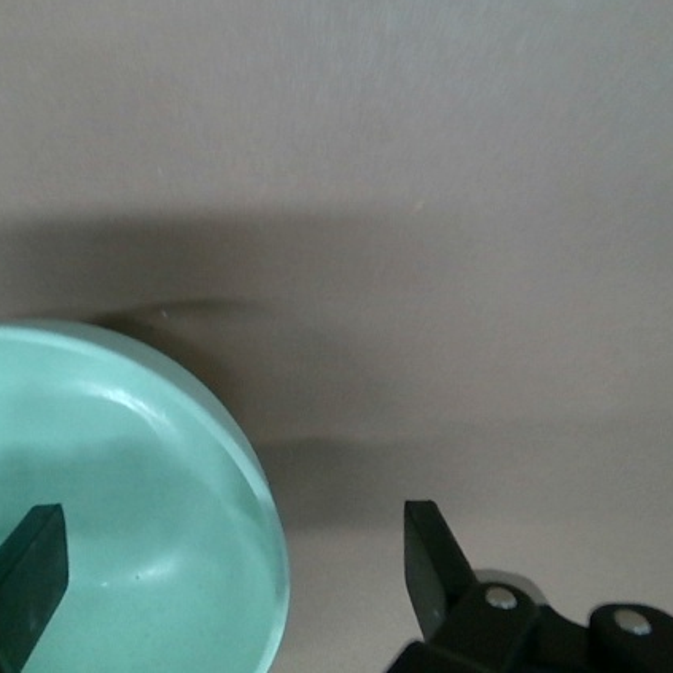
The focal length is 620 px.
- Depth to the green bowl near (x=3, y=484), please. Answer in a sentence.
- From the viewpoint of this photo, the green bowl near (x=3, y=484) is 18.9 cm away.
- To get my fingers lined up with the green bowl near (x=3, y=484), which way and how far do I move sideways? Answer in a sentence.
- I need to move sideways to line up with the green bowl near (x=3, y=484), and the move is 7.3 cm left.
